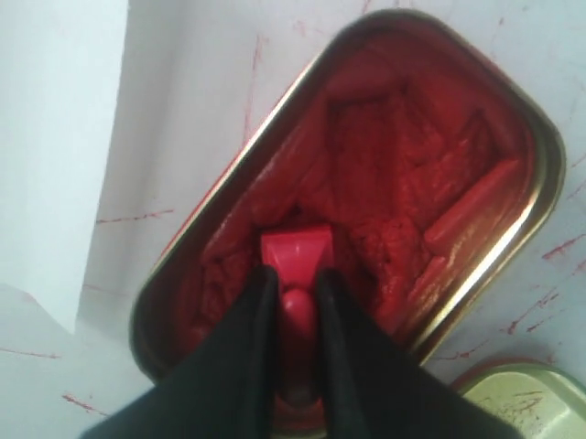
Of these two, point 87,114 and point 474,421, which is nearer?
point 474,421

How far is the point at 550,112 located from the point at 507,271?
0.191ft

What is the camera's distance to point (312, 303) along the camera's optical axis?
0.345 feet

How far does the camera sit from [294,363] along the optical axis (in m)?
0.103

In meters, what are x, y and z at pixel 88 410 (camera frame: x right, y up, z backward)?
(-0.083, -0.086, -0.186)

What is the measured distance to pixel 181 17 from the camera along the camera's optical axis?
156 mm

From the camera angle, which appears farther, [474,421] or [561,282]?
[561,282]

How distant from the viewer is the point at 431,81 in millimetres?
140

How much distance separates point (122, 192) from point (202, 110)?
0.042 meters

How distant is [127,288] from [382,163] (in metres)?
0.107

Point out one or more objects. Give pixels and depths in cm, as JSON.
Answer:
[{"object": "red stamp", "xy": [295, 251], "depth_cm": 11.4}, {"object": "open oblong ink tin", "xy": [458, 183], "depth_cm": 14.3}]

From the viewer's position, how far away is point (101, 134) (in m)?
0.158

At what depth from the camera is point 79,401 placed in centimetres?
18.6

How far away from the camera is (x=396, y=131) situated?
14.3 cm

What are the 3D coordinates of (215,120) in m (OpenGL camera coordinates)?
(-0.027, 0.028, -0.161)

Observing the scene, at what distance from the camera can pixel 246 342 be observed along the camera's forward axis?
8.3 cm

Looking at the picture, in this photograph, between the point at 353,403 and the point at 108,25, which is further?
the point at 108,25
